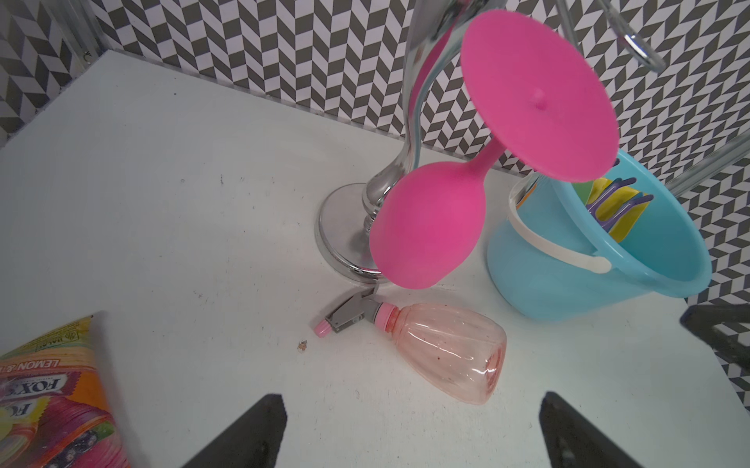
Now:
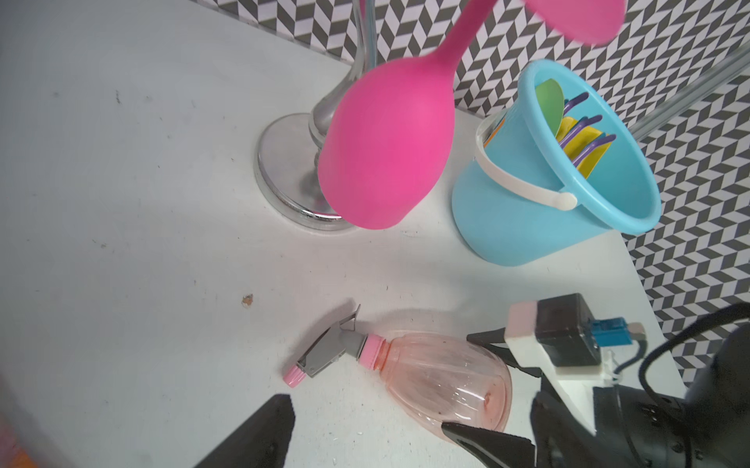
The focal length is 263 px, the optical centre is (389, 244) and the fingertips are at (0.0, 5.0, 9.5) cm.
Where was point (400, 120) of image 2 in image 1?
[438, 209]
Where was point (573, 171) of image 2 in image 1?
[605, 236]
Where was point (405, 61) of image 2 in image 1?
[442, 166]
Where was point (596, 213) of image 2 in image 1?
[633, 276]
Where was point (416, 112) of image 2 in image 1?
[453, 206]
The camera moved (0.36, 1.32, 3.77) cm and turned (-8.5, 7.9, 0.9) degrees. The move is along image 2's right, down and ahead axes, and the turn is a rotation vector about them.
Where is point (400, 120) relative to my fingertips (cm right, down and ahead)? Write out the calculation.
Same point in image 1: (438, 209)
Lens distortion: small, but non-square pixels can throw off triangulation
Estimated depth ≈ 13.6 cm
Right of the camera ≈ 0.6 cm
Down from the camera ≈ -6.0 cm
From the fingertips = (right, down, depth) − fingertips = (0.6, -6.0, 13.6) − (0.0, 5.0, 9.5) = (0.6, -11.0, 4.1) cm
Is that point where the fingertips would close? no
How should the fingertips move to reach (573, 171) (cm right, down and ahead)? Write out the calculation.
Same point in image 1: (605, 236)
Lens distortion: small, but non-square pixels can throw off triangulation
Estimated depth ≈ 23.7 cm
Right of the camera ≈ 16.5 cm
Down from the camera ≈ -6.2 cm
From the fingertips = (right, down, depth) − fingertips = (16.5, -6.2, 23.7) − (0.0, 5.0, 9.5) = (16.5, -11.2, 14.2) cm
Is that point where the fingertips would close? no
